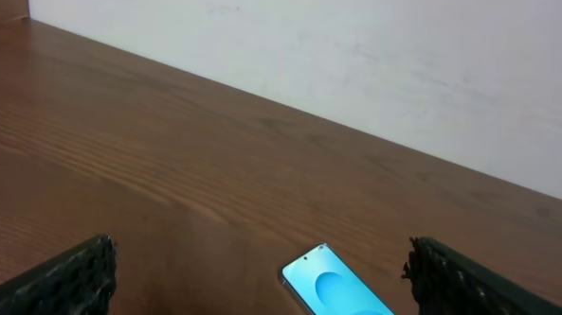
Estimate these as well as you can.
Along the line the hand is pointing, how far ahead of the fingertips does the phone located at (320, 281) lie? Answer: Approx. 129 millimeters.
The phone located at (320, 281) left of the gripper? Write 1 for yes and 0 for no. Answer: 0
